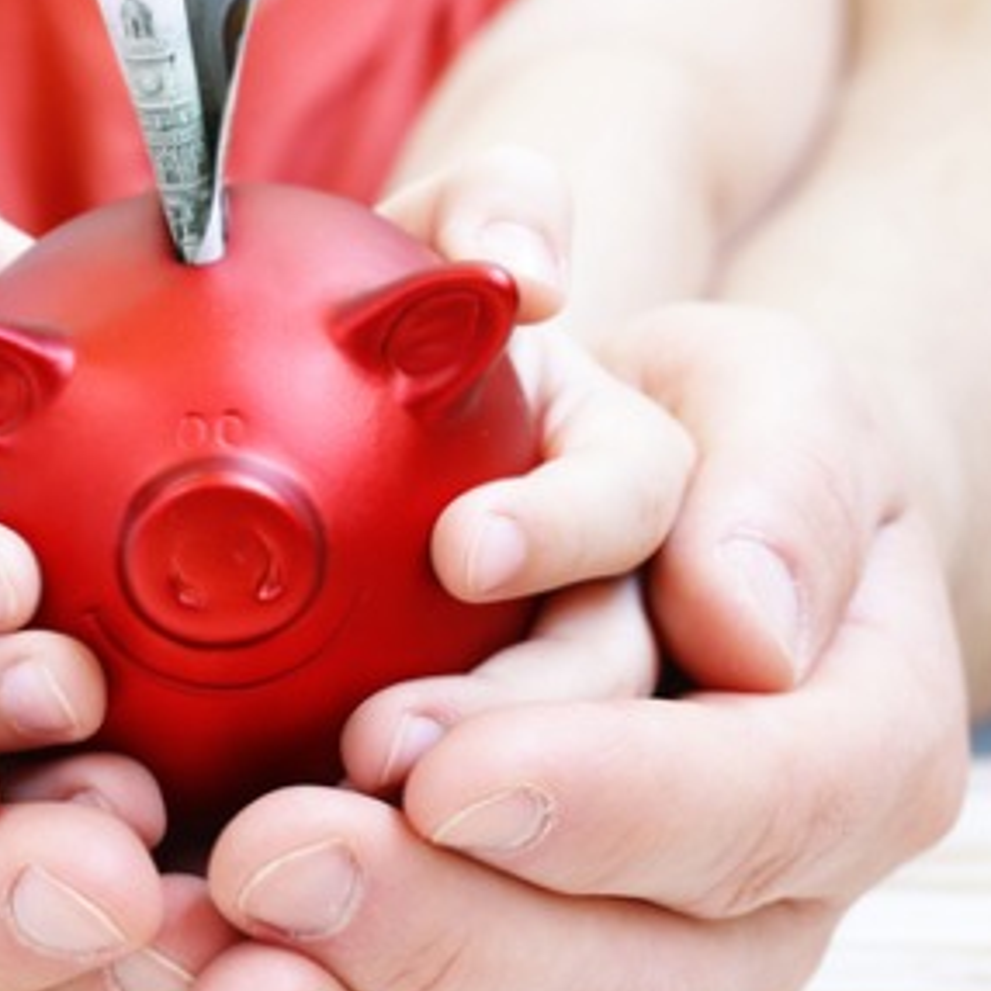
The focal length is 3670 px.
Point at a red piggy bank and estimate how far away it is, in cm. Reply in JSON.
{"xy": [230, 469], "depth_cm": 48.4}
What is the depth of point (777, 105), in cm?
84.5
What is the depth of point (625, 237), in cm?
73.0
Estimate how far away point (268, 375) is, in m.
0.494
